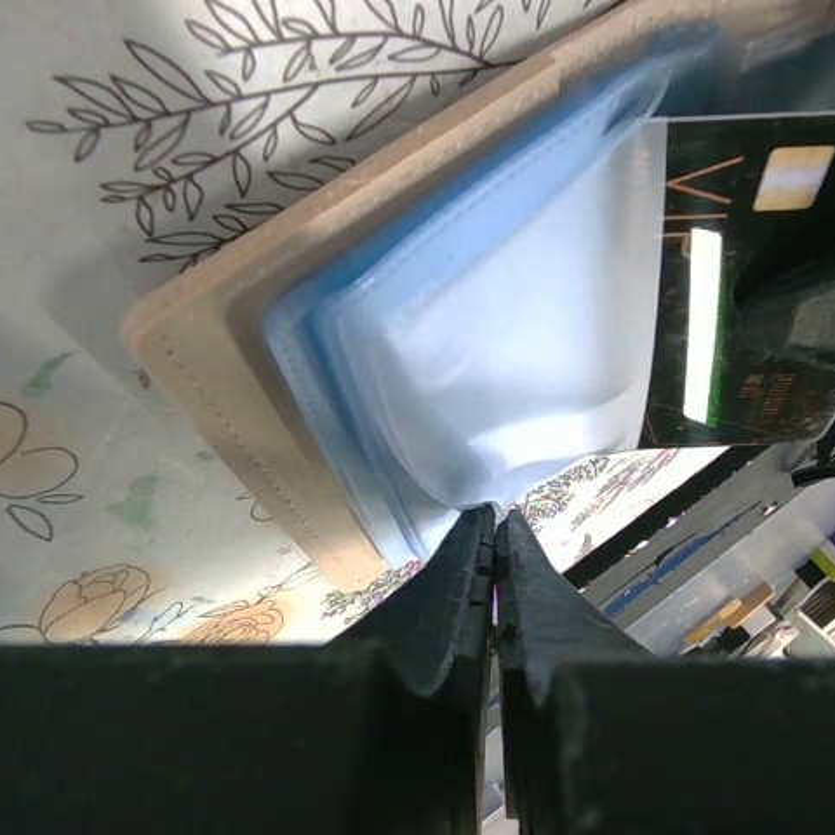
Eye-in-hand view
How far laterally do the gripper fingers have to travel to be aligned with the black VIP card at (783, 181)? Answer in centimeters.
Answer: Right: 4.4 cm
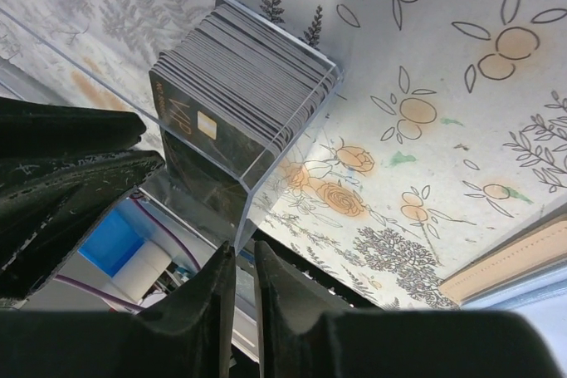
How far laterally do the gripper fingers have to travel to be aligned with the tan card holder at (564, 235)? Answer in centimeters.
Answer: Right: 10.8 cm
